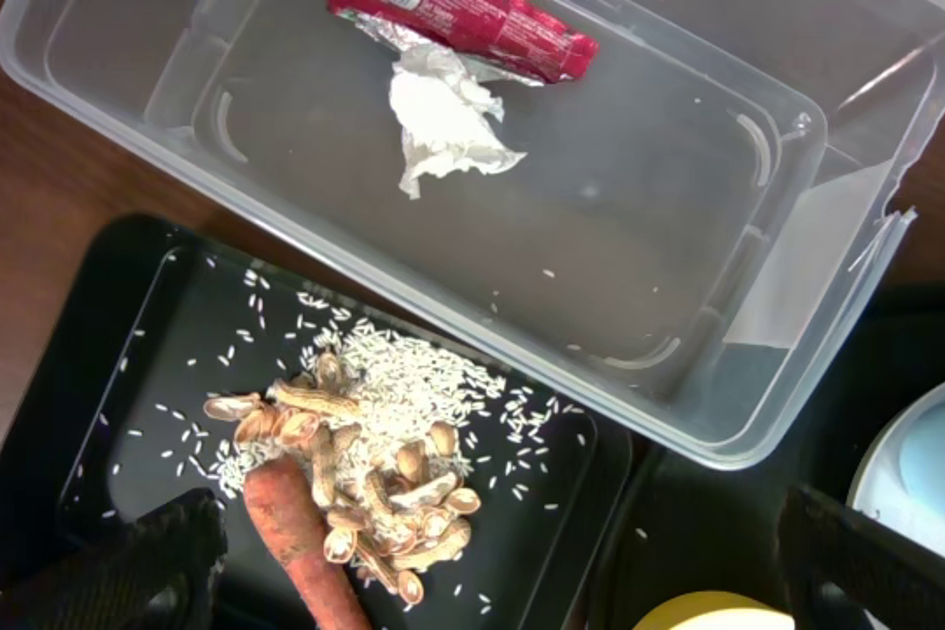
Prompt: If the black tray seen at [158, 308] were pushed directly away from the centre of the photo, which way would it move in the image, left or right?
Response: Left.

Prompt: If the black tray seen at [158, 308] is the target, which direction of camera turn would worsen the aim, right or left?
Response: Right.

